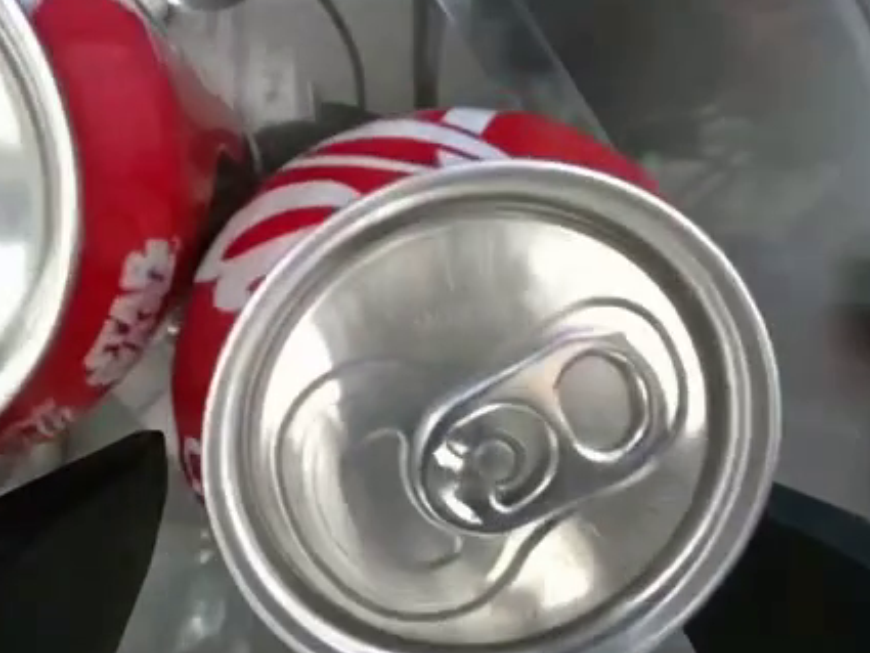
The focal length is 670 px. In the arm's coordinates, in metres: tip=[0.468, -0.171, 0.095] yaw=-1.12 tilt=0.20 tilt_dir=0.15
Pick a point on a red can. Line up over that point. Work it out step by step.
Red can: pixel (484, 471)
Where the gripper would land: (399, 470)
Offset right in the image ≈ 0.002 m
Offset up in the image ≈ 0.015 m
Image right, in the arm's axes = (cos(yaw), sin(yaw)) = (cos(-1.12), sin(-1.12)) = (0.436, -0.900)
Image up, in the arm's axes = (-sin(yaw), cos(yaw)) = (0.900, 0.436)
Move = offset right × image right + offset up × image up = 0.002 × (0.436, -0.900) + 0.015 × (0.900, 0.436) = (0.014, 0.005) m
Target = tip + move = (0.468, -0.171) + (0.014, 0.005) = (0.482, -0.166) m
Distance to move = √(0.014² + 0.005²) = 0.015 m
Lined up before the move (within 0.02 m)? 0.015 < 0.02, so yes
